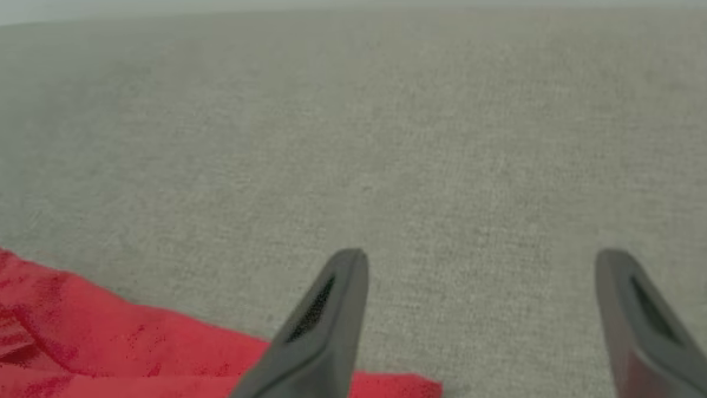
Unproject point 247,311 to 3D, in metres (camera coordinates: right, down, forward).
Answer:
(-0.044, 0.047, 0.254)

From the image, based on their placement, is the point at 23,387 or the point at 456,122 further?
the point at 456,122

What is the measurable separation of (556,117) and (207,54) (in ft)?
0.860

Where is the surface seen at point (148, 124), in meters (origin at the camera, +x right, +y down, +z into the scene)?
(-0.122, -0.045, 0.385)

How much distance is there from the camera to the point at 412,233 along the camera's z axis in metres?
0.258

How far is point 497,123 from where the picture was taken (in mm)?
300

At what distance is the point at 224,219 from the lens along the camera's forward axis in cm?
30.0

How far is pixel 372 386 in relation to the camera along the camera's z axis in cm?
19.4

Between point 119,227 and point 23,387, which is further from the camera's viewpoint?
point 119,227

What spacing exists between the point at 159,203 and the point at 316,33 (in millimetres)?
181

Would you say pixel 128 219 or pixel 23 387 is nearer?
pixel 23 387

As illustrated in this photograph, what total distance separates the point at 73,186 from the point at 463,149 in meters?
0.219

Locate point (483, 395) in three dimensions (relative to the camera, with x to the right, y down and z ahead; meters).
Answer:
(0.045, 0.069, 0.196)

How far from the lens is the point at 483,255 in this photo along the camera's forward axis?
0.780 feet

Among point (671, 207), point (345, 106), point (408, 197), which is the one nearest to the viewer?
point (671, 207)

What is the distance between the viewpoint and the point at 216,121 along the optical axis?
36.8cm

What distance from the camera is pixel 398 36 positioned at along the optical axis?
1.326 feet

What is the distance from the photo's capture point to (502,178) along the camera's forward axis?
0.267m

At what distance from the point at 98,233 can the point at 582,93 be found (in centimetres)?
26.1

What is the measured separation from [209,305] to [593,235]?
16.7 cm

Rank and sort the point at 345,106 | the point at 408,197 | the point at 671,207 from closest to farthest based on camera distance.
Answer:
the point at 671,207, the point at 408,197, the point at 345,106

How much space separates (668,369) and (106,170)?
1.115ft

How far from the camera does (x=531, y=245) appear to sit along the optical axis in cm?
23.4
